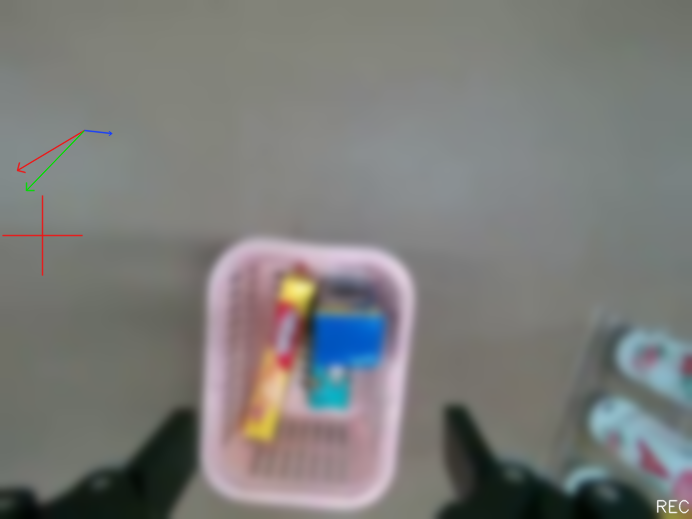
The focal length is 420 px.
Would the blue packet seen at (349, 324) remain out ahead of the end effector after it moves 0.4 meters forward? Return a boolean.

False

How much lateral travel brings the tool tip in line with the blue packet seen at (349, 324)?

That's 0.010 meters right.

